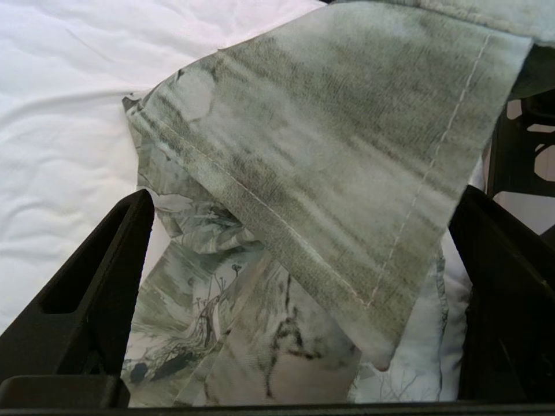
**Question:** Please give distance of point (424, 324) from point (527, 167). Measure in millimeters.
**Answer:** Estimated: 240 mm.

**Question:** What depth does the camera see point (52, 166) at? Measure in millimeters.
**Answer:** 432 mm.

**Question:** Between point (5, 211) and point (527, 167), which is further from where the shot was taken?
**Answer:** Looks like point (527, 167).

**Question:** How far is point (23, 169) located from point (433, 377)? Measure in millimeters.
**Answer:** Around 525 mm, point to point.

